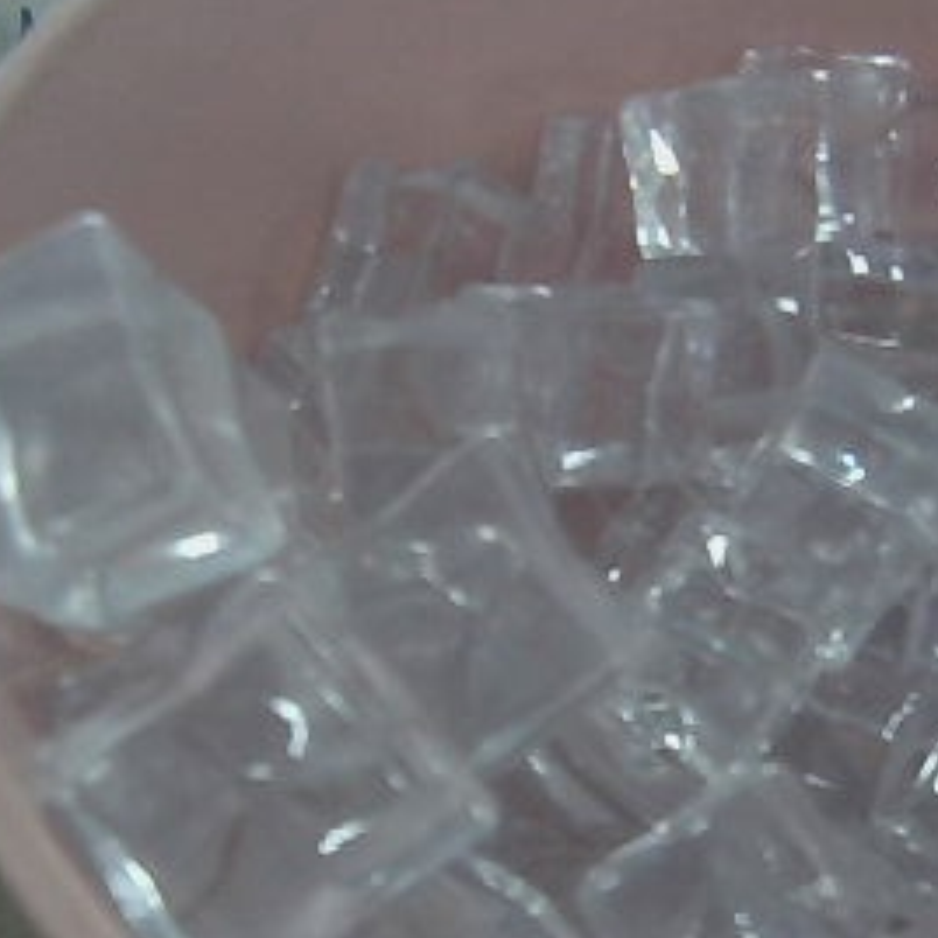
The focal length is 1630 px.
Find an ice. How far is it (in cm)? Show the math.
Position in the image: (96, 495)
Endpoints: (1, 256), (150, 611)
Size in the image = sqrt((150 - 1)**2 + (611 - 256)**2) = 385 px
Actual size ~ 3.3 cm
Depth = focal length * actual size / size in the image = 1630 * 3.3 / 385 = 14.0 cm
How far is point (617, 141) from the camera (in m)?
0.22
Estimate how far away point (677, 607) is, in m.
0.16
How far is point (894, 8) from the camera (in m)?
0.22
